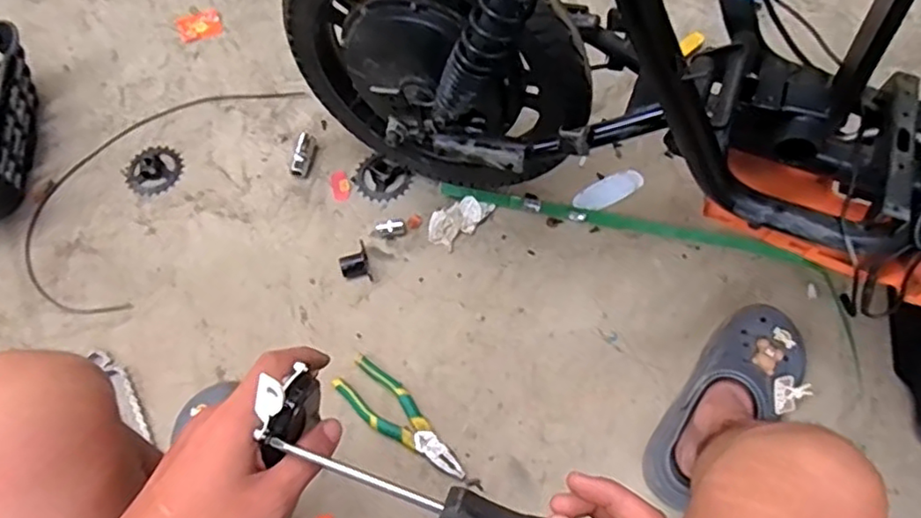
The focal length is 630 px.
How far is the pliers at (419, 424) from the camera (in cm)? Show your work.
Edge pixels: (332, 380), (465, 478)
Actual span across the view ≈ 20.7 cm
Span in the image = √((465 − 332)² + (478 − 380)²) = 165 px
Distance = focal length × actual span ÷ span in the image = 630 × 20.7 ÷ 165 = 79.0 cm
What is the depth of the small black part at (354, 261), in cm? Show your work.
Edge pixels: (361, 239), (360, 277)
Actual span across the view ≈ 5.2 cm
Span in the image = √((361 − 360)² + (277 − 239)²) = 38 px
Distance = focal length × actual span ÷ span in the image = 630 × 5.2 ÷ 38 = 86.2 cm
